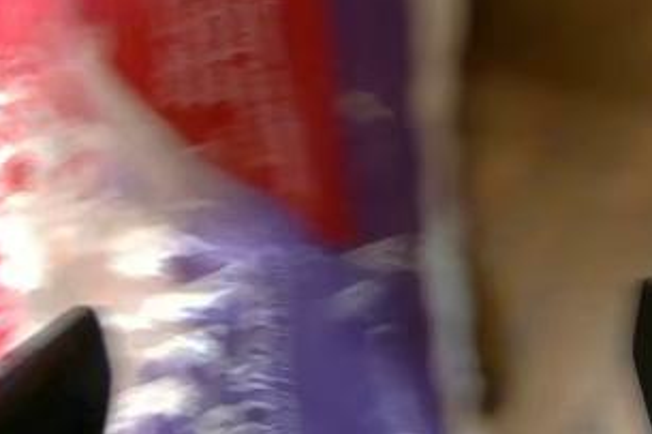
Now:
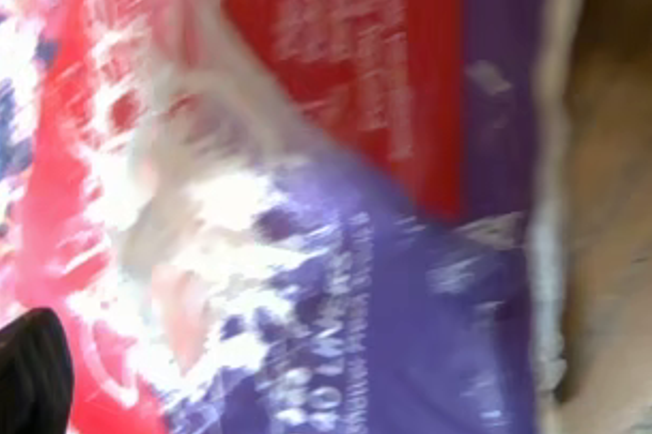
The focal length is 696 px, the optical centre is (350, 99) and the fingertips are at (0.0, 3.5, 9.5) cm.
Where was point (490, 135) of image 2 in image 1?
[375, 160]
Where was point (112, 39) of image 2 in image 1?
out of view
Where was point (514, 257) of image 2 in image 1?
[405, 278]
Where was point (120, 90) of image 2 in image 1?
[11, 151]
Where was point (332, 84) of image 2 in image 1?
[218, 125]
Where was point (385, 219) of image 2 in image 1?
[291, 250]
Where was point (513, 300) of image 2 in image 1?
[409, 321]
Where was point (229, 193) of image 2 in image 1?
[133, 241]
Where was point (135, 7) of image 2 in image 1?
[18, 67]
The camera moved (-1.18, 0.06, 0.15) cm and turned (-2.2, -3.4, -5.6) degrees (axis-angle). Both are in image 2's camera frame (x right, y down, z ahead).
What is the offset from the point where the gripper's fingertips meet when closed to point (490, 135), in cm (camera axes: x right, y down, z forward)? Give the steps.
Same point in image 1: (375, 160)
Lens distortion: small
Without the rotation = (375, 160) rotated by (2.2, 3.4, 5.6) degrees = (412, 138)
Parallax in x = 412 - 490 = -78 px
Pixels from centre = 412 - 350 = 62 px
Depth = (focal length * move right - pixels from centre * move ahead) / parallax = (696 * (-1.18) - 62 * 0.15) / (-78) = (-821.28 - 9.3) / (-78) = -830.58 / (-78) = 10.6 cm
Right of the camera = (x - centre x) * depth / focal length = (490 - 350) * 10.6 / 696 = 2.1 cm
Down from the camera = (y - centre y) * depth / focal length = (135 - 99) * 10.6 / 696 = 0.5 cm
Offset = (right, down, depth) - fingertips = (2.1, 0.5, 10.6) - (0.0, 3.5, 9.5) = (2.1, -3.0, 1.1) cm
If I closed now, would that point be between the fingertips? no
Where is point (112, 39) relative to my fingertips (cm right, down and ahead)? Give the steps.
Same point in image 1: out of view, so can't triangulate
Depth ≈ 12.2 cm
Right of the camera = (x - centre x) * depth / focal length = (112 - 350) * 12.2 / 696 = -4.2 cm
Down from the camera = (y - centre y) * depth / focal length = (39 - 99) * 12.2 / 696 = -1.1 cm
Offset = (right, down, depth) - fingertips = (-4.2, -1.1, 12.2) - (0.0, 3.5, 9.5) = (-4.2, -4.6, 2.7) cm
If I closed now, would that point be between the fingertips? no
